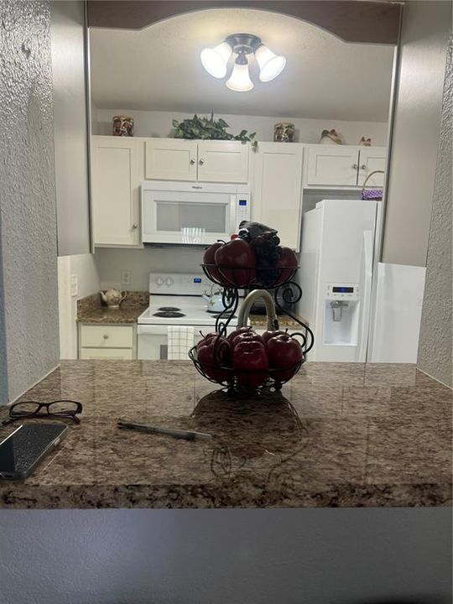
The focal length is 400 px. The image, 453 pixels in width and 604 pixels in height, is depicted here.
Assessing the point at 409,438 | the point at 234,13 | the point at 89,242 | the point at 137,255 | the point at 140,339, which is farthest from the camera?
the point at 137,255

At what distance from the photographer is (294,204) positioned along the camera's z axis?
2.93m

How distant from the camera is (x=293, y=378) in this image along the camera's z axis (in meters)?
0.97

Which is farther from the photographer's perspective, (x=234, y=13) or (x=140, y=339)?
(x=140, y=339)

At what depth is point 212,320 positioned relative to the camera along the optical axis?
8.86 ft

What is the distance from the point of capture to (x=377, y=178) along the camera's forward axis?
9.43 ft

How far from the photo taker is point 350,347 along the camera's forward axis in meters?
2.56

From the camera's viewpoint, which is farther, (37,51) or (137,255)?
(137,255)

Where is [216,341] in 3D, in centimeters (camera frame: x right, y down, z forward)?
(-2, 7, 76)

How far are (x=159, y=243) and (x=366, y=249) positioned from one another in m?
1.38

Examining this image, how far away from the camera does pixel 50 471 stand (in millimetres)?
540

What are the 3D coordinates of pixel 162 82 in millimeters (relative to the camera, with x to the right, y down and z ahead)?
(-401, -1369, 2518)

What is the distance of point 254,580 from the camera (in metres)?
0.87

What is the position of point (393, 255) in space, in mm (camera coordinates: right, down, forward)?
(500, -140, 1212)

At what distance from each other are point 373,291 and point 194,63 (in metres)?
1.66

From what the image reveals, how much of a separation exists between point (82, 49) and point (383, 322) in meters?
1.92

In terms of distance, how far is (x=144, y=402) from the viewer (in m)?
0.79

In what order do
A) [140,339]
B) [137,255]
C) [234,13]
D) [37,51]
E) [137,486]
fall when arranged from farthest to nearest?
[137,255] → [140,339] → [234,13] → [37,51] → [137,486]

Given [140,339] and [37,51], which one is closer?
[37,51]

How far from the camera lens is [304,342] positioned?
84 centimetres

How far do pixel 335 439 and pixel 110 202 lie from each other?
260cm

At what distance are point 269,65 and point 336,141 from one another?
1146 mm

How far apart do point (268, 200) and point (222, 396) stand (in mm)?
2288
